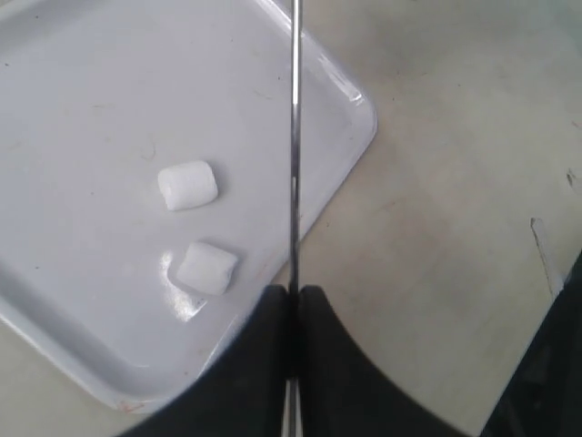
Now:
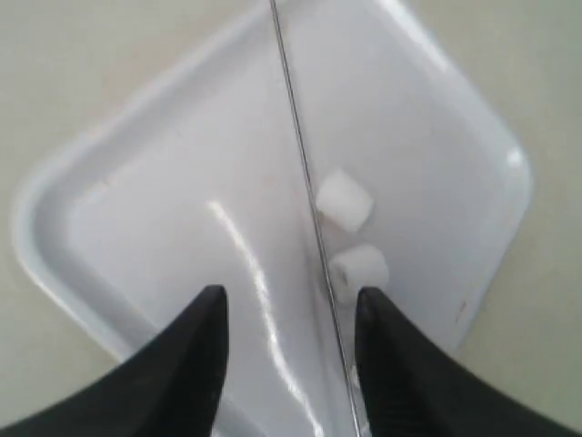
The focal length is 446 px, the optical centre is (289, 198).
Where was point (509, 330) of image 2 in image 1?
[351, 245]
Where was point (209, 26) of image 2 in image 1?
out of view
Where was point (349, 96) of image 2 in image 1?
[187, 35]
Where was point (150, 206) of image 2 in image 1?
out of view
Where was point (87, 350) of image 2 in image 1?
out of view
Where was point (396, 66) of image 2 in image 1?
[238, 13]
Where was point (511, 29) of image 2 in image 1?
out of view
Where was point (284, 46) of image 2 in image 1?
out of view
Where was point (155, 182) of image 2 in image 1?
out of view
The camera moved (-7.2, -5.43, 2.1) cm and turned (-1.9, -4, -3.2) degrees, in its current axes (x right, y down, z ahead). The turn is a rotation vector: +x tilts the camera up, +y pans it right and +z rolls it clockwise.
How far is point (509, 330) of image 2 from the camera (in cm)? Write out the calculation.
In image 1: (351, 245)
Lens distortion: small
With the camera's turn undone = (351, 245) rotated by (1.9, 4, 3.2) degrees = (380, 235)
Disparity in x = 380 - 509 = -129 px
Pixels from centre = 380 - 289 = 91 px
Depth = (focal length × move right - pixels from centre × move ahead) / disparity = (446 × (-7.2) - 91 × 2.1) / (-129) = (-3211.2 - 191.1) / (-129) = -3402.3 / (-129) = 26.4 cm
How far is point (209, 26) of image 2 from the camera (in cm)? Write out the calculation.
In image 1: out of view, so can't triangulate
Estimated depth ≈ 22.6 cm
